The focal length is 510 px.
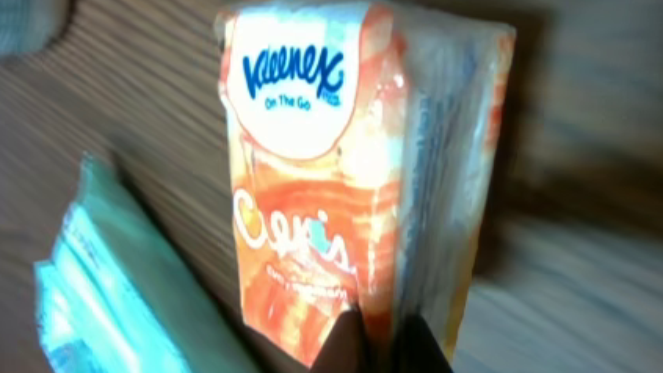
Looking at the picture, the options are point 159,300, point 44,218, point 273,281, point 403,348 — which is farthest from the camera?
point 44,218

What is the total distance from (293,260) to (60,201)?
0.169 metres

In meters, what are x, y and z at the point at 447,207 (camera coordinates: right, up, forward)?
(0.022, -0.004, 0.093)

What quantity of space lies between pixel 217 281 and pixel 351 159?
113 mm

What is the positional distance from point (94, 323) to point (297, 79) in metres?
0.142

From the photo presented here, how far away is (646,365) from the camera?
10.2 centimetres

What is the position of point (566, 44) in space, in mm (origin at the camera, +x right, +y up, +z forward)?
(44, 27, 90)

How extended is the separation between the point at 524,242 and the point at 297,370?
95mm

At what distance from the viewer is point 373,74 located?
0.250 ft

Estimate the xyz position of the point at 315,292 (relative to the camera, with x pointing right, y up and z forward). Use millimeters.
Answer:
(-3, -20, 98)

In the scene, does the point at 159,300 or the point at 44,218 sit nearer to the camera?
the point at 159,300

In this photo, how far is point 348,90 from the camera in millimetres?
80

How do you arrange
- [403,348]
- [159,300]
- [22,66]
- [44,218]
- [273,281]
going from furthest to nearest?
[44,218]
[22,66]
[159,300]
[273,281]
[403,348]

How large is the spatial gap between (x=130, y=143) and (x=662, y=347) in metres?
0.168

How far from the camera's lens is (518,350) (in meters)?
0.119

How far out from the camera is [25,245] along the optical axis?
0.267 metres

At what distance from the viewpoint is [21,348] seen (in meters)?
0.320

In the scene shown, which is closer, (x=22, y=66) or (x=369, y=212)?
(x=369, y=212)

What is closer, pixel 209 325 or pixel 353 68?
pixel 353 68

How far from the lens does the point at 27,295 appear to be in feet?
0.942

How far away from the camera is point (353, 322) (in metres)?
0.088

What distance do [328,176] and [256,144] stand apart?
0.019m

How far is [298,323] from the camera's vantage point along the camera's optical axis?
4.12 inches
